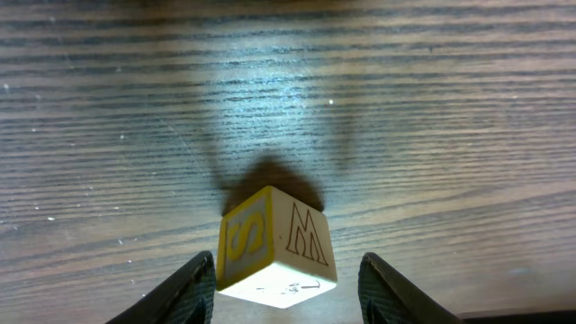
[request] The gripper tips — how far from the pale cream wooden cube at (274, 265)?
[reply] 1.2 centimetres.
